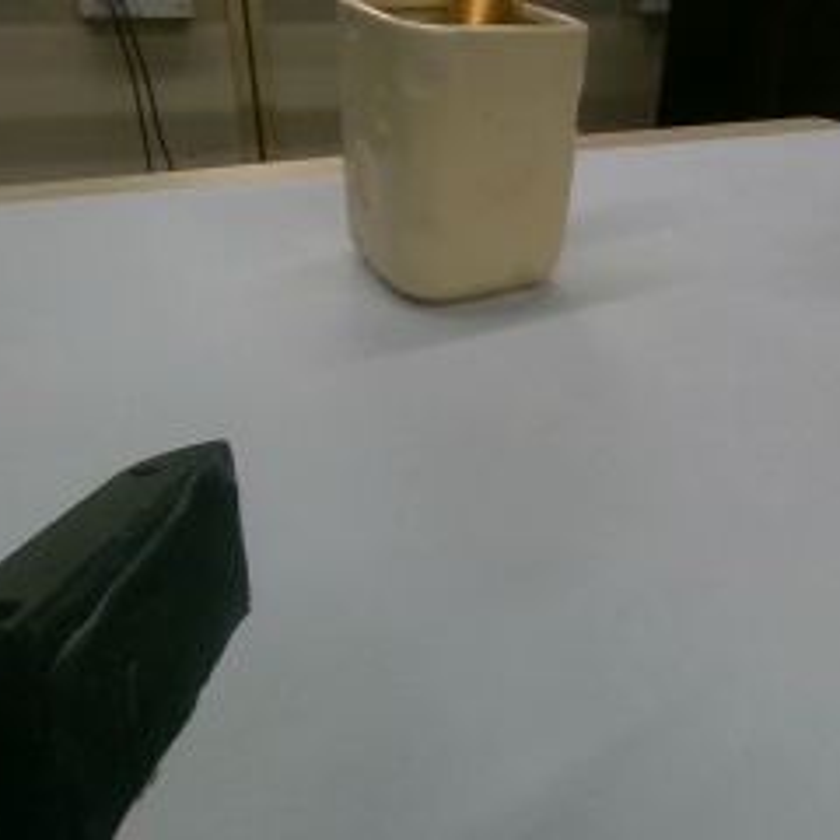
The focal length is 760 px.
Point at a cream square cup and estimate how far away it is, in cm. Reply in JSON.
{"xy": [460, 92], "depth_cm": 27.0}
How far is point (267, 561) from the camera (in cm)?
20.0
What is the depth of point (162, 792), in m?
0.15
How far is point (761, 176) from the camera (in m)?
0.51
